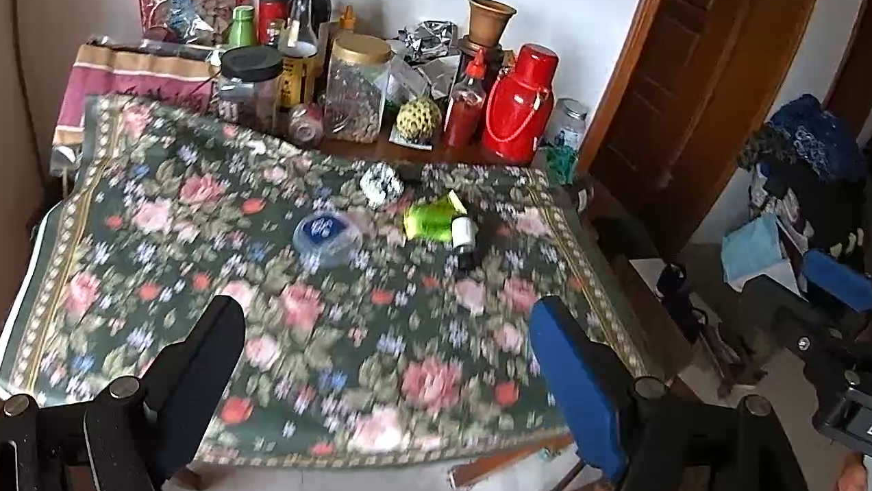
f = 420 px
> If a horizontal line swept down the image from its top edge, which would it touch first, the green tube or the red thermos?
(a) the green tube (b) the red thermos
b
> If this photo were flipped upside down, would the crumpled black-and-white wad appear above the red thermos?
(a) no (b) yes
b
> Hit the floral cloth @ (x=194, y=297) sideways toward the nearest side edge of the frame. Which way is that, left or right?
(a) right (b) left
b
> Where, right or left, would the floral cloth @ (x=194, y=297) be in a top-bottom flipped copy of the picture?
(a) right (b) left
b
